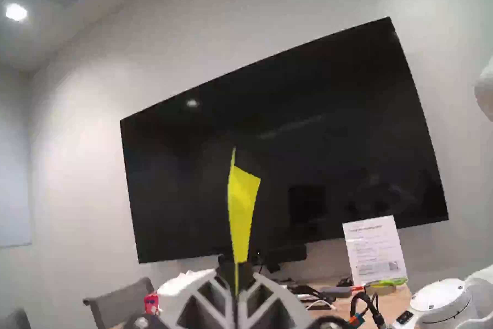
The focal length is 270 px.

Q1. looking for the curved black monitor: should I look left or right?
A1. right

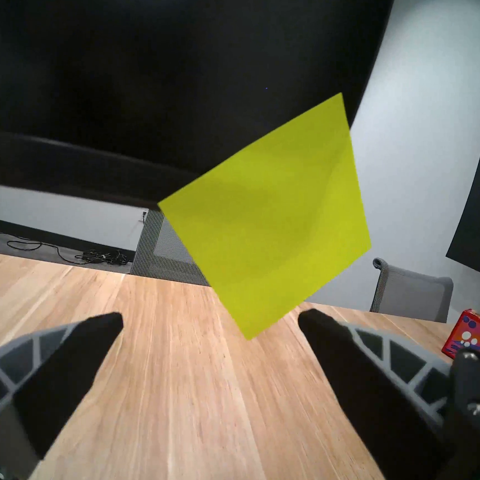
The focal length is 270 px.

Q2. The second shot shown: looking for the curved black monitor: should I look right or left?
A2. left

